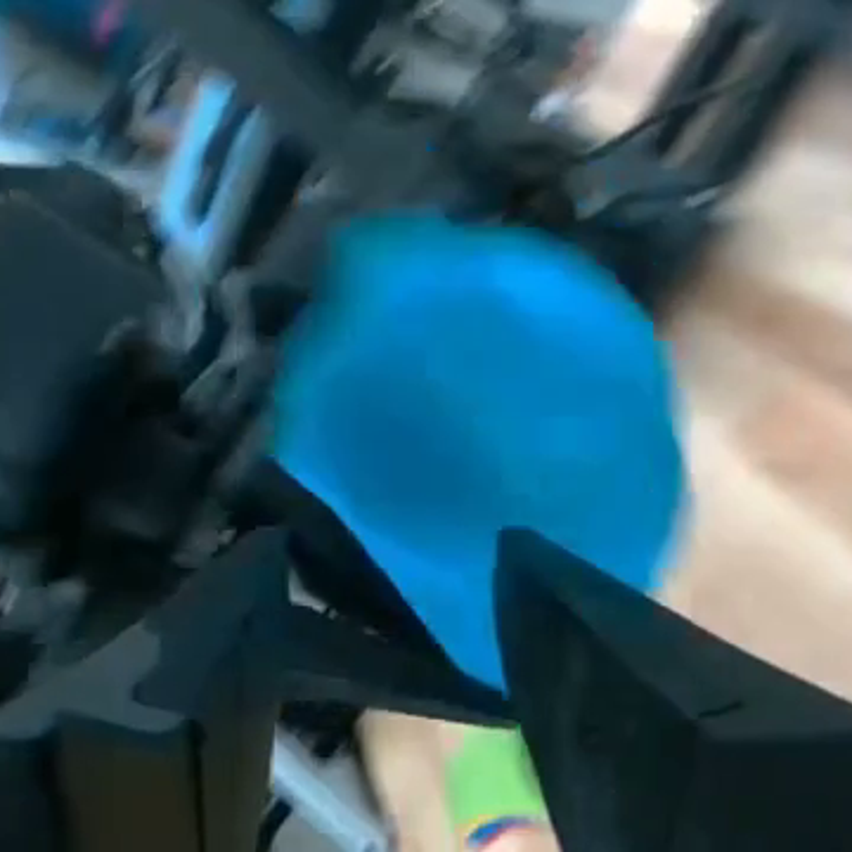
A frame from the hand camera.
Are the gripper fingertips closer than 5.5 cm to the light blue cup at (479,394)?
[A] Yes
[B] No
[A]

